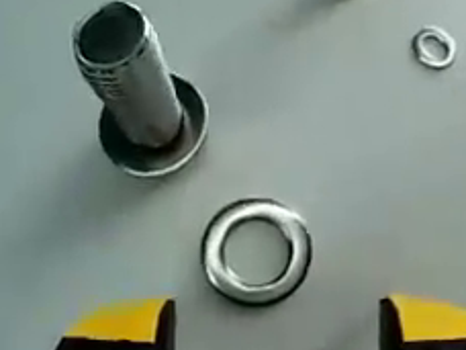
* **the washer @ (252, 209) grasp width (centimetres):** 4
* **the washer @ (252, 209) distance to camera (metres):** 0.14
